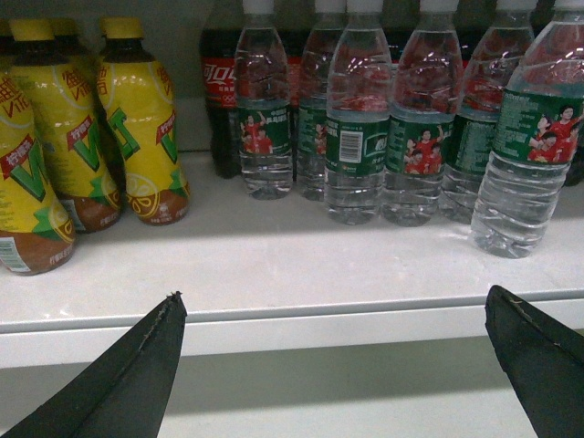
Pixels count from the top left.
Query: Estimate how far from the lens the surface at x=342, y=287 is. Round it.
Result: ~12 in
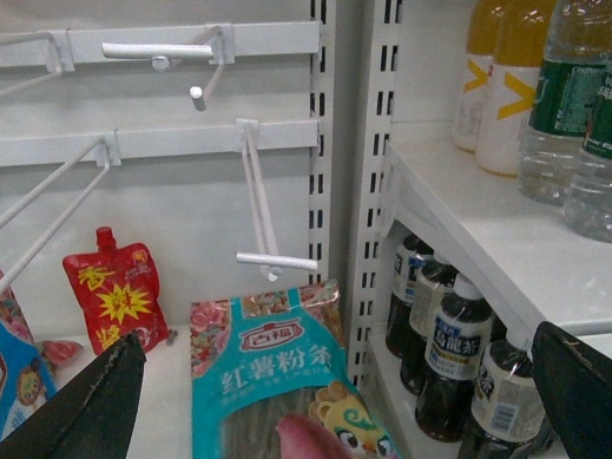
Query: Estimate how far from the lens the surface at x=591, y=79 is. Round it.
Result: ~14 in
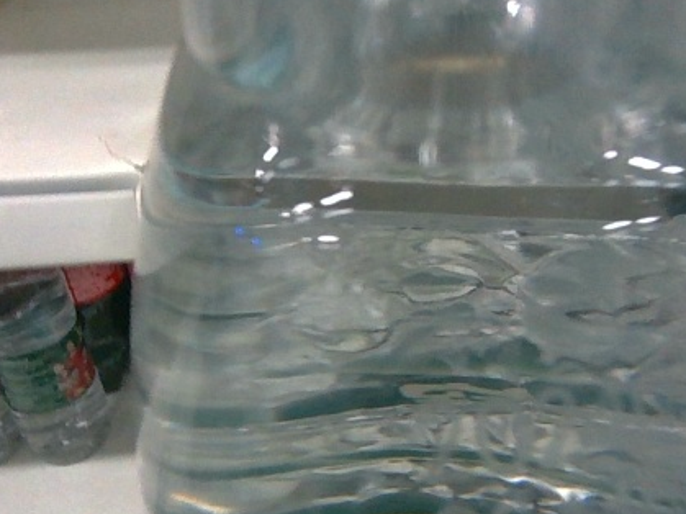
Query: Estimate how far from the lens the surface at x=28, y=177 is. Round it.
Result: ~9 in
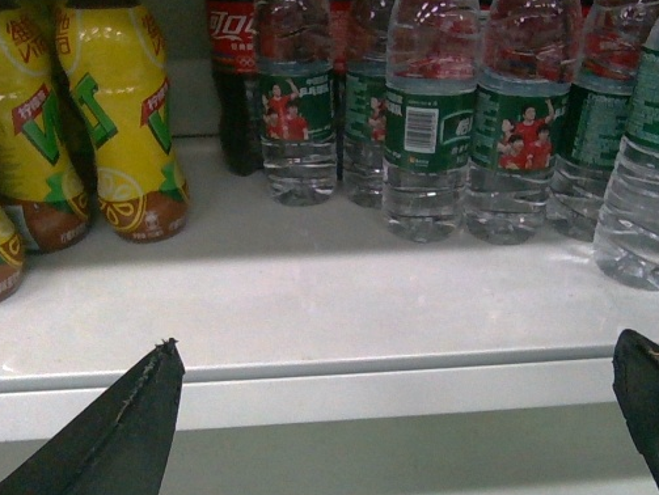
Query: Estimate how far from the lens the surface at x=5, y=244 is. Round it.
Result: ~13 in
